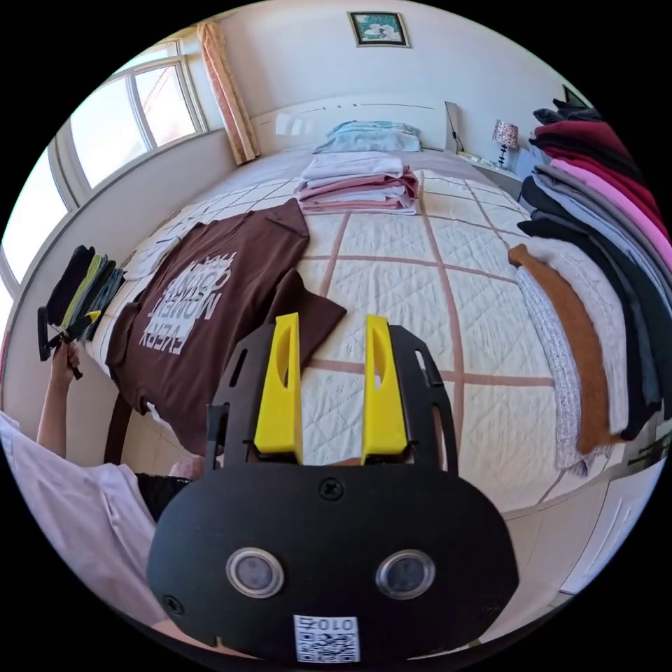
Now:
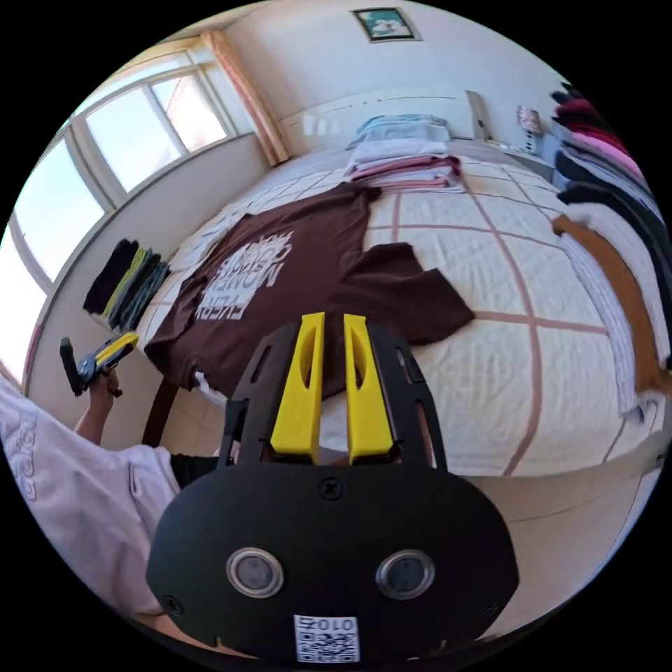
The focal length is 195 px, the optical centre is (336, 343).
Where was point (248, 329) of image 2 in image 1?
[187, 366]
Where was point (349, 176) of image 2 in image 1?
[299, 193]
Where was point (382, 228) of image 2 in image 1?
[320, 258]
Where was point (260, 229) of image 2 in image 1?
[206, 247]
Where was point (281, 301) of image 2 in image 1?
[214, 340]
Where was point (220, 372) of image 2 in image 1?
[165, 406]
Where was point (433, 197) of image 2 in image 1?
[382, 220]
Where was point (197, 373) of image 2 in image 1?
[146, 402]
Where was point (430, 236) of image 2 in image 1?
[367, 271]
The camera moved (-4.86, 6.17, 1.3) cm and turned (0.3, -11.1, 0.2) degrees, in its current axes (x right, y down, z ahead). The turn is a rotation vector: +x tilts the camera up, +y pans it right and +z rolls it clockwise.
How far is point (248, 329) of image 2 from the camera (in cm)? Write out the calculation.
Match in image 1: (187, 366)
Lens distortion: too large to triangulate
Depth ≈ 28.7 cm
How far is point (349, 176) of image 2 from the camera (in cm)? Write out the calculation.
Match in image 1: (299, 193)
Lens distortion: too large to triangulate
Depth ≈ 41.2 cm
